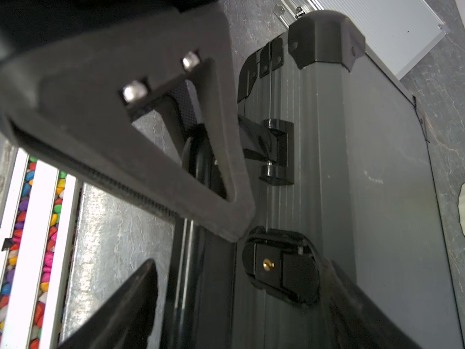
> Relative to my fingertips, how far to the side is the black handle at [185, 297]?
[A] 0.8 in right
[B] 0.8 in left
B
